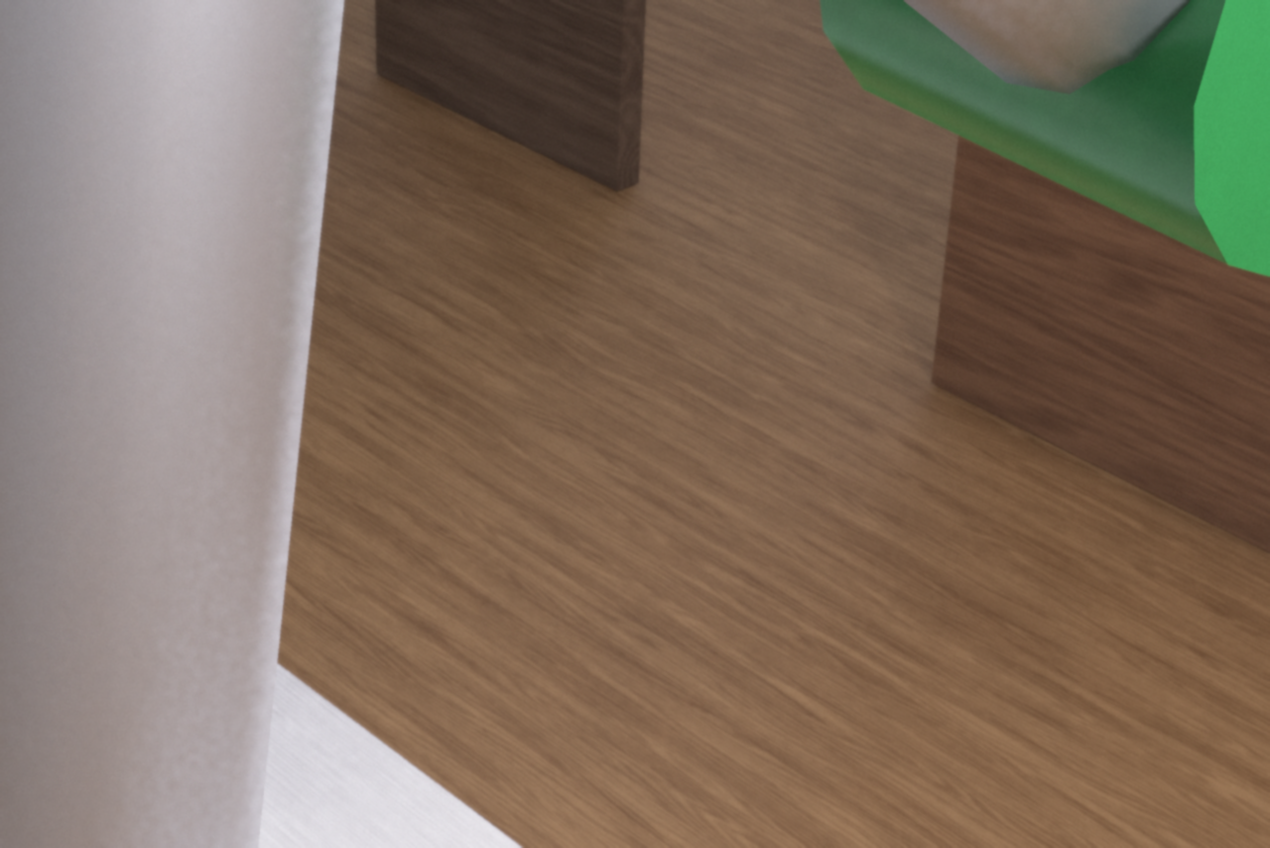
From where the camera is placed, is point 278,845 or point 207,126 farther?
point 278,845

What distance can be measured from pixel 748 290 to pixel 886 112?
53.3cm

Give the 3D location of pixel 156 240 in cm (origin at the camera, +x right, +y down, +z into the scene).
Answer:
(-4.7, -1.8, 24.8)

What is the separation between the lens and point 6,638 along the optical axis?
10.28 inches

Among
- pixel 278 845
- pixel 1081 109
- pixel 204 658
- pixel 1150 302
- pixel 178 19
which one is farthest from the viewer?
pixel 1150 302

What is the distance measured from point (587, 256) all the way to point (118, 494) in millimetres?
2510

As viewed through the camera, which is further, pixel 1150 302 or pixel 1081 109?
pixel 1150 302

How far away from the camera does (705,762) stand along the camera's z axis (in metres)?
1.995

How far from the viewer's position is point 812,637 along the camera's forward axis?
84.58 inches

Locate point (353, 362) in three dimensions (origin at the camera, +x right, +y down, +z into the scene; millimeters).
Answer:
(-285, -62, 2535)

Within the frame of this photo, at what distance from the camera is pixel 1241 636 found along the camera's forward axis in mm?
2173

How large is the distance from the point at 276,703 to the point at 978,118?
14.73 inches

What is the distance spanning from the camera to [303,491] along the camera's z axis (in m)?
2.322

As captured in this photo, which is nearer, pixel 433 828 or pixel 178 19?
pixel 178 19

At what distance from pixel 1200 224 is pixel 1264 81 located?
2.8cm

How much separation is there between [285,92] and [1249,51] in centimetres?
22.9

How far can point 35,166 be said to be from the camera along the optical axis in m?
0.239

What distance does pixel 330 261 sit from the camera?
272.7 centimetres

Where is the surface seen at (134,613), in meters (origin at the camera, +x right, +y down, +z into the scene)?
(-0.053, 0.020, 0.266)

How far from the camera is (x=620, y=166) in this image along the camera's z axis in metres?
2.888

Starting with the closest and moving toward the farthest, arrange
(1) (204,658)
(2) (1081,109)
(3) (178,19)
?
(3) (178,19)
(1) (204,658)
(2) (1081,109)

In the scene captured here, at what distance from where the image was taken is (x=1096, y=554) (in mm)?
2278

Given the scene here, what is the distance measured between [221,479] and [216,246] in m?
0.028
